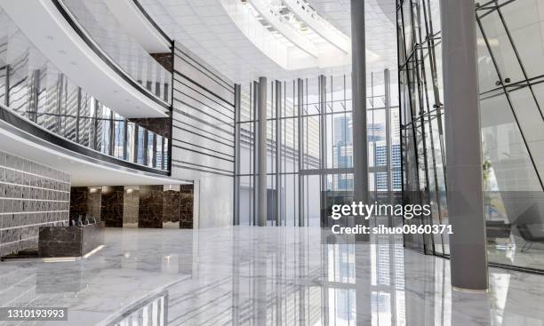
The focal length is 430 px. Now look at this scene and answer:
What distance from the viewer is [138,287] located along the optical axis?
7336 millimetres

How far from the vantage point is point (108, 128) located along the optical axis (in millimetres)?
16828

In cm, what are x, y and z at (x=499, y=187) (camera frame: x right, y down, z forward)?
(531, 58, 1000)

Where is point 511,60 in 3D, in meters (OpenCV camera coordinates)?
(5.61, -2.39, 10.02)

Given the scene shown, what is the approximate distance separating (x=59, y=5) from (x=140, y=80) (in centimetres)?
951

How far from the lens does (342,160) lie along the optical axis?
2756 centimetres

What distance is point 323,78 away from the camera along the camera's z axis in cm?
2958

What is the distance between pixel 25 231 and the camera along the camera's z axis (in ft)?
44.5

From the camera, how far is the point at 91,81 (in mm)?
18078

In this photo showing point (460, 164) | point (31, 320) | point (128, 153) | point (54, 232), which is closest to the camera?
point (31, 320)

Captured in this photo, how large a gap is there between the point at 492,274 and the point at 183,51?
21453 mm

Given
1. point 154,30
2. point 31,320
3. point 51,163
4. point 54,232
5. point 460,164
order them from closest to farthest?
point 31,320 → point 460,164 → point 54,232 → point 51,163 → point 154,30

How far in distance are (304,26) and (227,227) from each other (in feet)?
44.5

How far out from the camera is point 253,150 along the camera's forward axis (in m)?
30.1

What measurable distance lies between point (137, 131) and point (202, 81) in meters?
8.91

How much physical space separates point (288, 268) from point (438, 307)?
13.5 ft

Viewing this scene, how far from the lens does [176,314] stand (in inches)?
219

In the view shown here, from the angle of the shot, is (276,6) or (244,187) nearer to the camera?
(276,6)

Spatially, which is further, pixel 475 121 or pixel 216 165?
pixel 216 165

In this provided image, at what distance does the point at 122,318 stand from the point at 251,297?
6.65 ft

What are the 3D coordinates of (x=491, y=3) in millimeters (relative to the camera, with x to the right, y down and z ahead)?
(5286, -3860, 10328)

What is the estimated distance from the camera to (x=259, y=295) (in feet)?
22.3
